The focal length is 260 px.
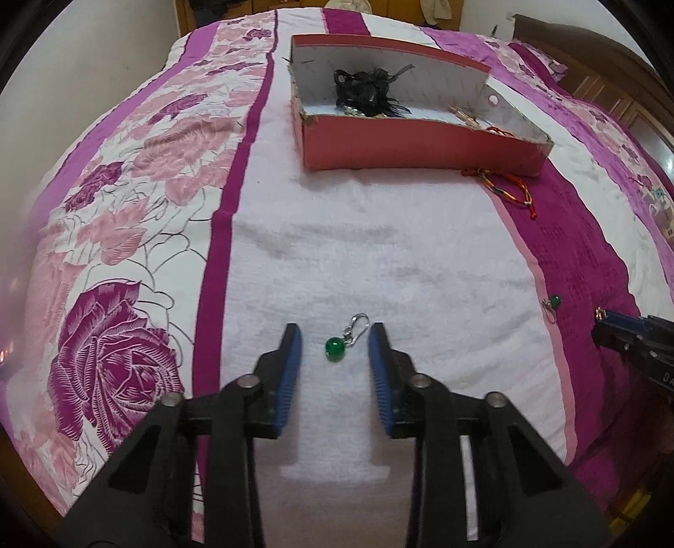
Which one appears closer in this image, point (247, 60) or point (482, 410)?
point (482, 410)

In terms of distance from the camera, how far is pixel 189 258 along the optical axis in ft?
0.455

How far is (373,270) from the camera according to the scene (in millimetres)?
139

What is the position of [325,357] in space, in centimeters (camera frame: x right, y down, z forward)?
(-0.3, 4.1, 11.5)

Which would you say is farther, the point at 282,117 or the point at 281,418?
the point at 282,117

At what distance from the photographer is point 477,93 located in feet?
0.871

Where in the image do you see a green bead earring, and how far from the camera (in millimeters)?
(336,348), 114 millimeters

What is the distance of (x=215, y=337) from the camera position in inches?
4.56

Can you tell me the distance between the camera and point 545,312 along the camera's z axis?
0.411 ft

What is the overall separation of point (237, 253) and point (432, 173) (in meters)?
0.159

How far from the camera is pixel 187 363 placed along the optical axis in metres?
0.107

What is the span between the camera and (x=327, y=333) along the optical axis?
0.121 meters

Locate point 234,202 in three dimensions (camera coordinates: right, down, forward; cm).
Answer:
(-6.7, -4.5, 16.4)

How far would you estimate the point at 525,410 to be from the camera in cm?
9.6

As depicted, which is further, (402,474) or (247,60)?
(247,60)

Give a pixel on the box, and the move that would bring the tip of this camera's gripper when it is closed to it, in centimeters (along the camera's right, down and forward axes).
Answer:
(421,143), offset (6.8, -12.8, 4.0)

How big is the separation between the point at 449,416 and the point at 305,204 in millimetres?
143

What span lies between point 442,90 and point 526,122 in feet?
0.402

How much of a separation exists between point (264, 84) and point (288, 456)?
407mm
